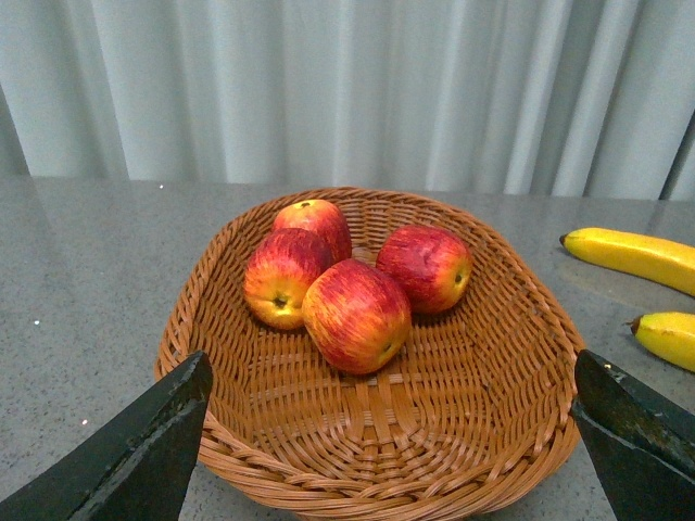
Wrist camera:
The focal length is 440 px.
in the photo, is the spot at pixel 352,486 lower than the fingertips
Yes.

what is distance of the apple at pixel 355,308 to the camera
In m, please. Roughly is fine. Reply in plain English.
That's 0.26 metres.

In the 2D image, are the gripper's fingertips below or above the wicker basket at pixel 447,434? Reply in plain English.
The gripper's fingertips appear above the wicker basket at pixel 447,434 in the 2D image.

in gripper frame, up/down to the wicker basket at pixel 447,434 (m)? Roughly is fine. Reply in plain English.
Should be 0.14 metres down.

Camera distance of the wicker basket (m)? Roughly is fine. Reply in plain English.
It's 0.25 metres away.

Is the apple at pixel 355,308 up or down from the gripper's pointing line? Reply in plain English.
Move the gripper down.

